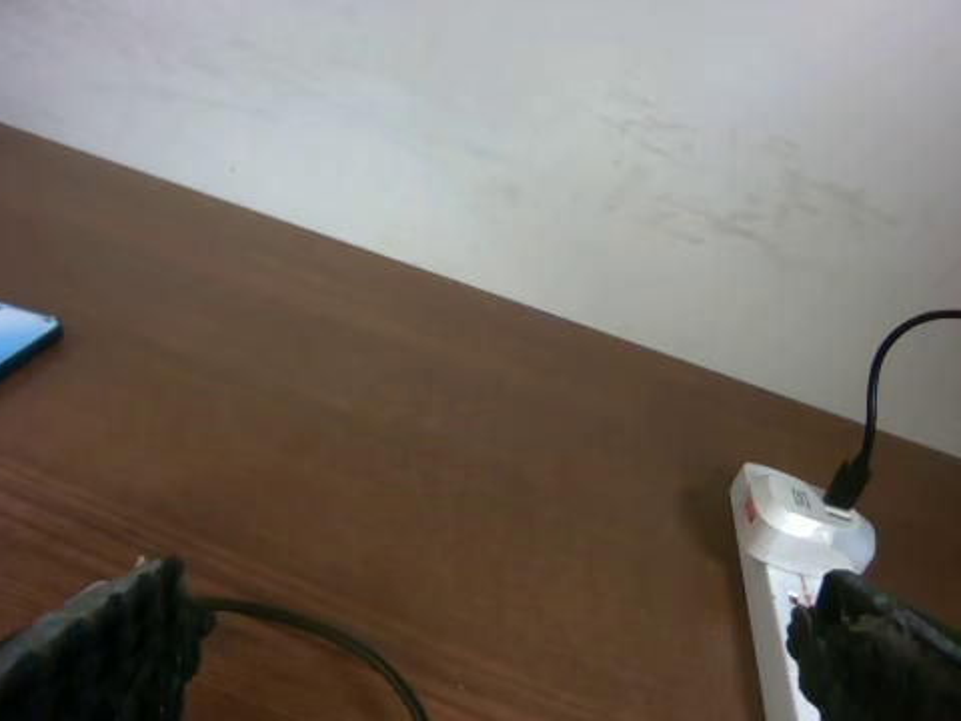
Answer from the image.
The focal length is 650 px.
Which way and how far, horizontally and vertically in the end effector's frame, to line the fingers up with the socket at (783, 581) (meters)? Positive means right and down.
0.148, 0.183
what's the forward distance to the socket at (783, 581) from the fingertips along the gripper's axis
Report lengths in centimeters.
19.6
